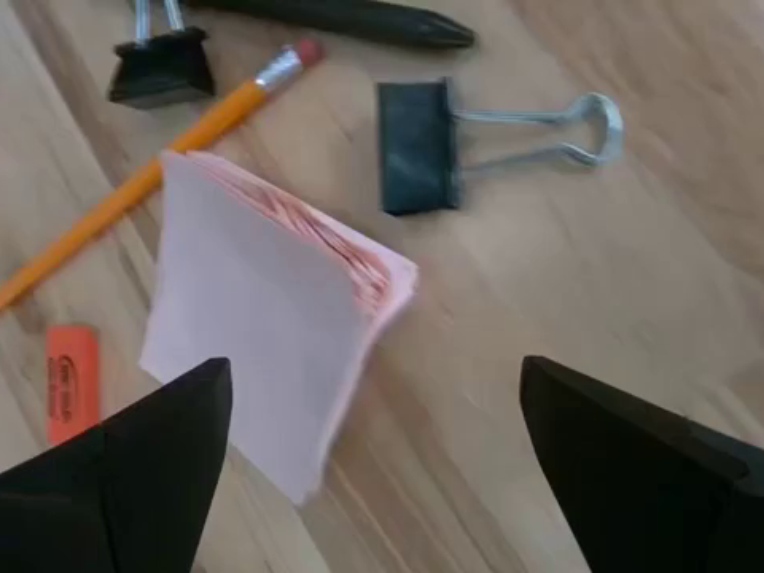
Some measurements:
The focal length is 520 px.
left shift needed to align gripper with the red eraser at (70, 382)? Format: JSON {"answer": true}
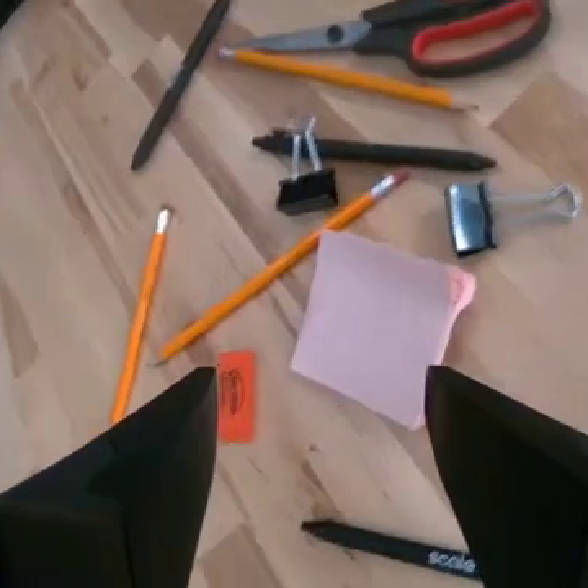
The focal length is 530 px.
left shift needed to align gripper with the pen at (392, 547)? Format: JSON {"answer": false}
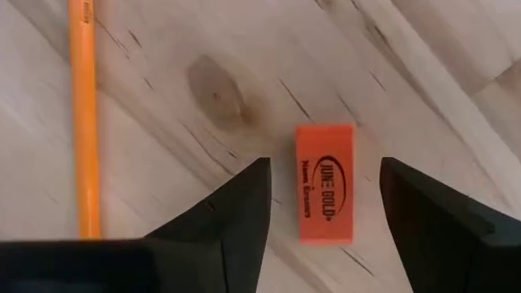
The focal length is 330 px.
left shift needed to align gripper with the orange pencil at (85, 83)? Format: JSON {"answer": true}
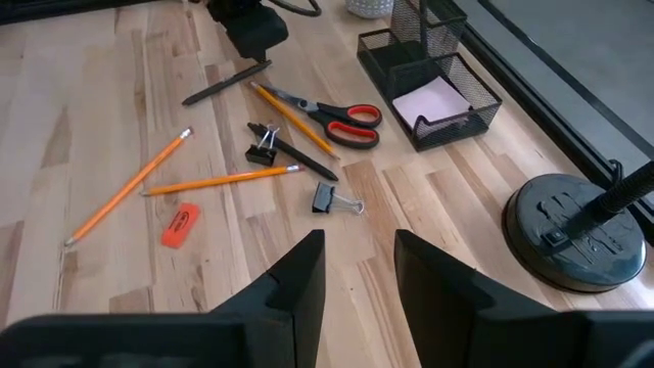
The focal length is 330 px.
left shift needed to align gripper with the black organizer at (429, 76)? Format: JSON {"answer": false}
